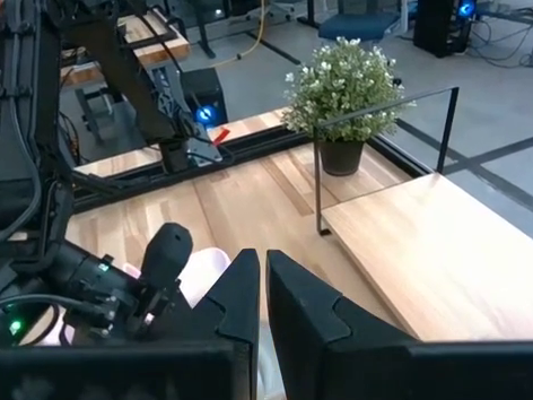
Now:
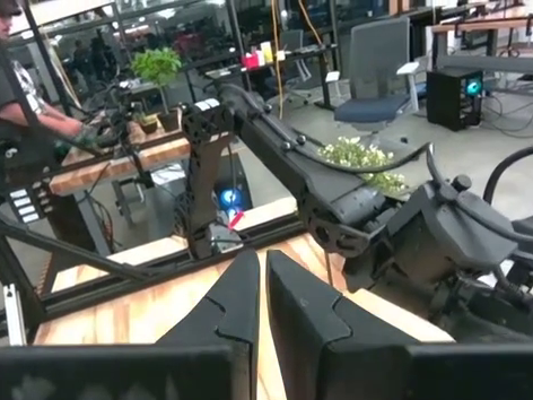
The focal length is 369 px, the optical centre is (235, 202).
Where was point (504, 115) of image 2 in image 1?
[490, 43]
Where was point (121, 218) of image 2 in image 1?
[88, 134]
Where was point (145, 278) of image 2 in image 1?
[114, 191]
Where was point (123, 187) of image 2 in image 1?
[90, 100]
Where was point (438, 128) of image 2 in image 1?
[423, 53]
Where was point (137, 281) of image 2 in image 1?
[105, 195]
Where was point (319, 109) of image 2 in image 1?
[302, 25]
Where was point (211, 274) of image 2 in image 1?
[186, 189]
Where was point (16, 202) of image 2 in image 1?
out of view
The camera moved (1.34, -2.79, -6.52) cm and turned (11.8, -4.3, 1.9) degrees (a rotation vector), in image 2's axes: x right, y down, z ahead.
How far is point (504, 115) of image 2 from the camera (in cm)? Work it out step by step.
Same point in image 1: (490, 43)
Lens distortion: small
Corrected for the turn = (490, 43) rotated by (-11.8, 4.3, -1.9) degrees = (510, 112)
Disparity in x = 510 - 504 = 6 px, too small to triangulate
Depth by eye ≈ 382.8 cm
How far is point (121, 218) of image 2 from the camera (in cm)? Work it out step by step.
Same point in image 1: (88, 134)
Lens distortion: small
Corrected for the turn = (88, 134) rotated by (-11.8, 4.3, -1.9) degrees = (120, 216)
Disparity in y = 216 - 218 = -2 px, too small to triangulate
Depth by eye ≈ 314.6 cm
